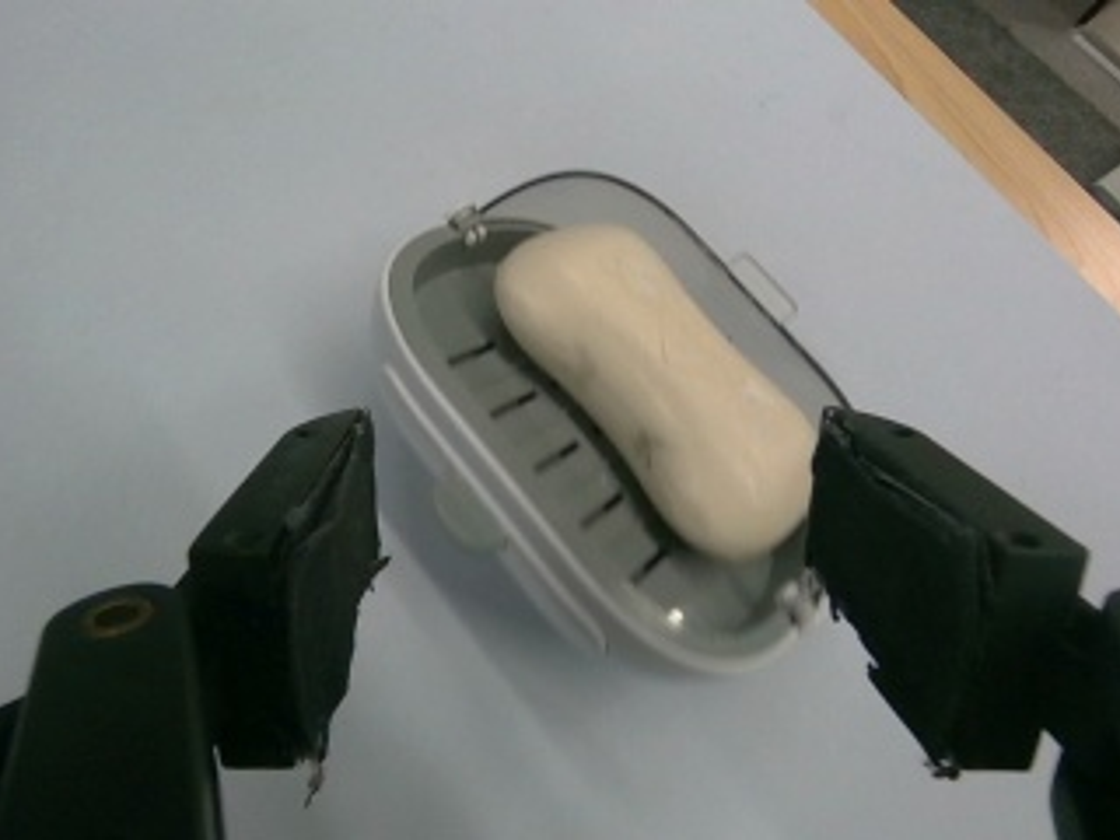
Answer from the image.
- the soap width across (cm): 4
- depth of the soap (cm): 17
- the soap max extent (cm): 9
